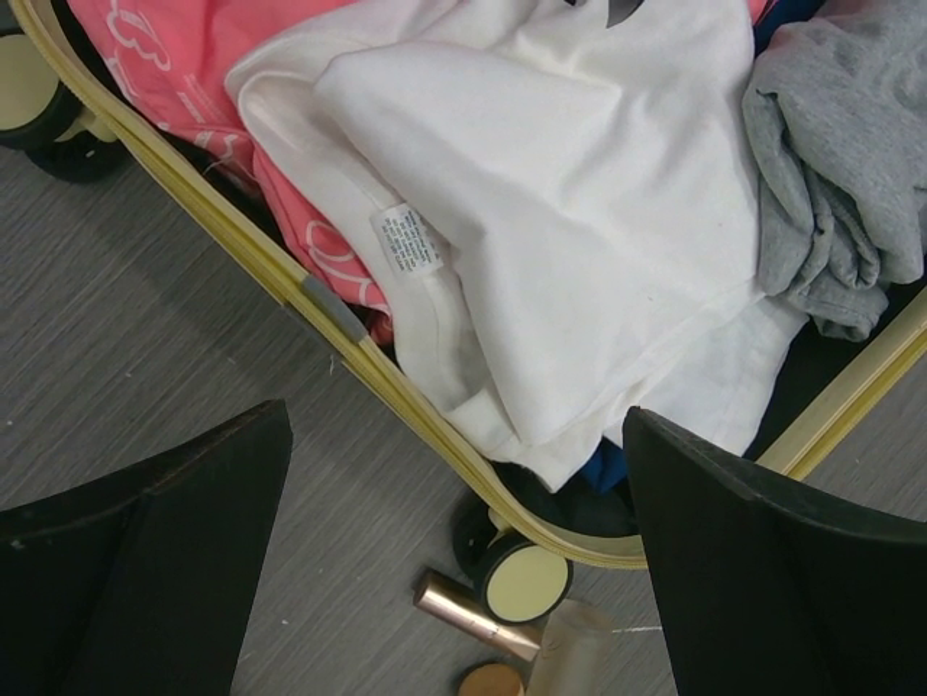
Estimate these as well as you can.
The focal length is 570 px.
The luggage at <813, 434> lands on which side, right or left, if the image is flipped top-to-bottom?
right
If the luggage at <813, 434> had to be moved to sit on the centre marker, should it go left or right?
left
